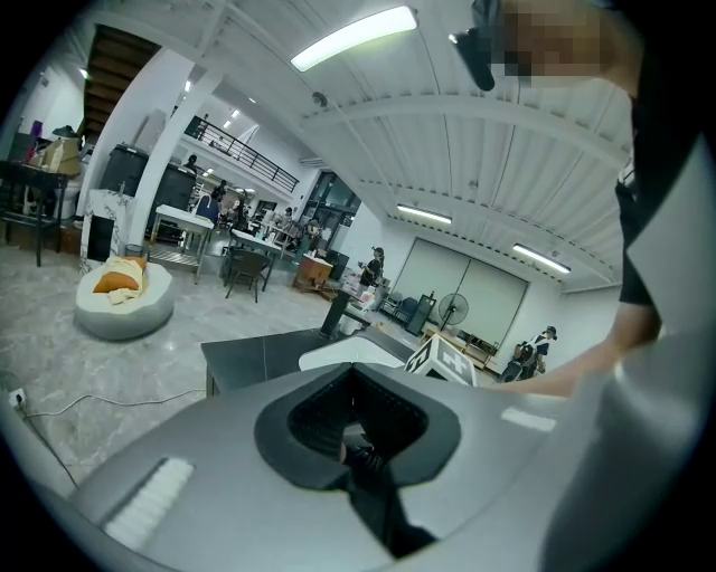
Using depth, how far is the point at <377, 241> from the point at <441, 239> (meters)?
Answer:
1.85
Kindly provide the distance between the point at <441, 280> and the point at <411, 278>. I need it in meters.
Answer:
0.86
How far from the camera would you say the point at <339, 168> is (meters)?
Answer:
3.06
